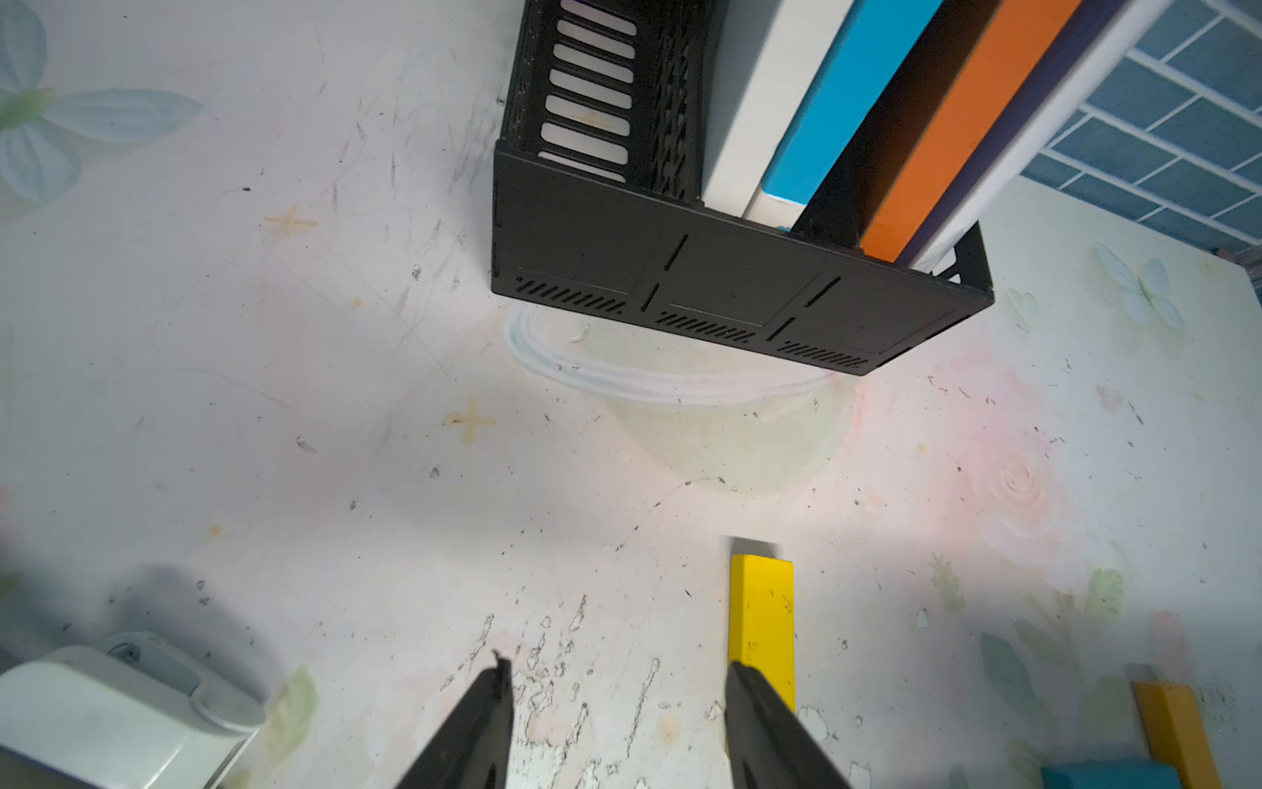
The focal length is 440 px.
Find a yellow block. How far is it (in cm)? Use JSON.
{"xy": [760, 620], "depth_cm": 22.3}
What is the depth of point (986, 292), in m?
0.23
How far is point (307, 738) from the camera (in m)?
0.18
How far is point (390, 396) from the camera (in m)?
0.22
